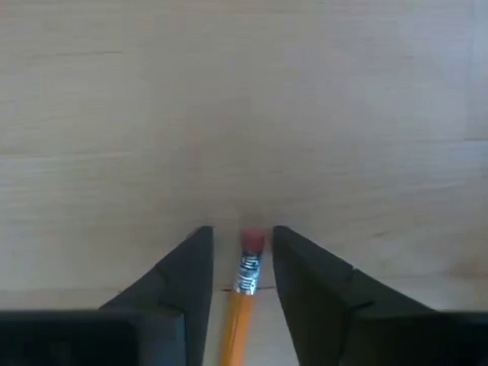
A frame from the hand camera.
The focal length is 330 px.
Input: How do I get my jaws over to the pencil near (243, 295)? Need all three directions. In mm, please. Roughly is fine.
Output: left by 2 mm / down by 15 mm / back by 10 mm
